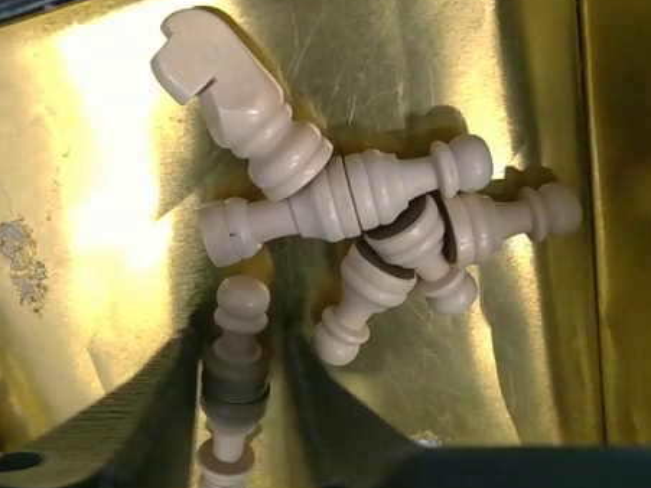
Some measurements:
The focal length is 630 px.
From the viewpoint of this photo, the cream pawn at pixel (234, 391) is 13.9 cm away.
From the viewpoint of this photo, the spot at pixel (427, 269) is 13.1 cm away.
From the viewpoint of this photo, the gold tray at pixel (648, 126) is 10.7 cm away.
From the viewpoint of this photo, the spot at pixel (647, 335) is 12.4 cm away.
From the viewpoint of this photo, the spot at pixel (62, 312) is 14.5 cm away.
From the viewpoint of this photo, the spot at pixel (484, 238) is 12.8 cm away.
